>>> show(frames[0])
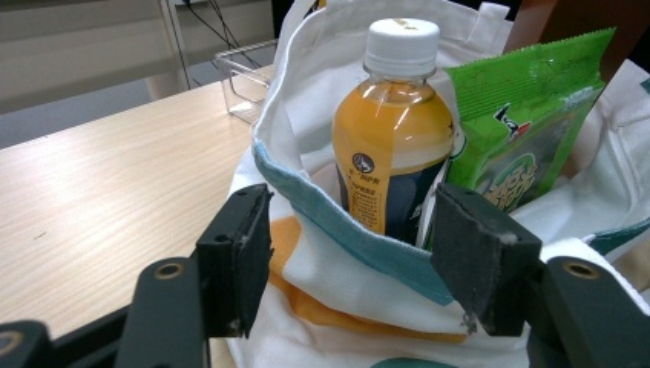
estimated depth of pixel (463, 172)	0.156 metres
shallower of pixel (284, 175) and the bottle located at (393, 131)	Pixel (284, 175)
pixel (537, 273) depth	0.069 metres
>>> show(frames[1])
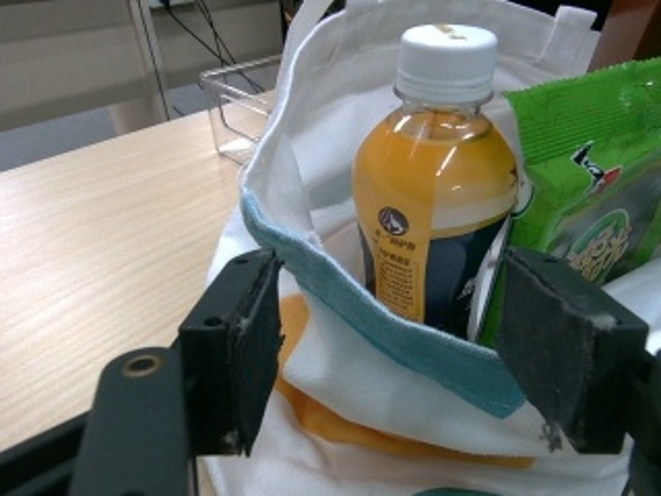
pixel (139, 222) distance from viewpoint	0.363 metres
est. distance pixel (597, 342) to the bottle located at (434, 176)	0.088 metres
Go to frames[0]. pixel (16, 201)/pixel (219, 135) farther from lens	Pixel (219, 135)
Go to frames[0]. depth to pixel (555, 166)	0.209 metres
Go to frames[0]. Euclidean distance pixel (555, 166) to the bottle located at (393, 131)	0.131 metres
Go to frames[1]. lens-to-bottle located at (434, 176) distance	0.144 metres
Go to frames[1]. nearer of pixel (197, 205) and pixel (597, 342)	Pixel (597, 342)
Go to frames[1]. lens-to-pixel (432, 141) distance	0.145 metres
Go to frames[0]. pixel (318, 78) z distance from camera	0.254 metres
